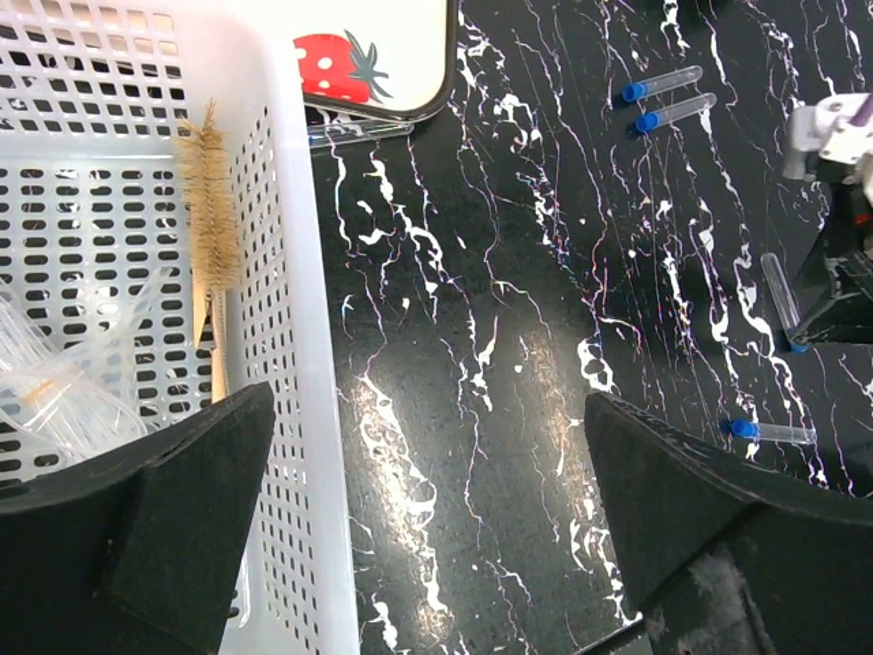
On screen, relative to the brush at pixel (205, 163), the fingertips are lower.
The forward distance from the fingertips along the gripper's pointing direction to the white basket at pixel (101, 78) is 173 mm.
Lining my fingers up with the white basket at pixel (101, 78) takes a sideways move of 161 mm left.
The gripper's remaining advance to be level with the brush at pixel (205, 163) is 158 mm.
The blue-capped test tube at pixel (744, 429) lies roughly 368 mm from the fingertips.
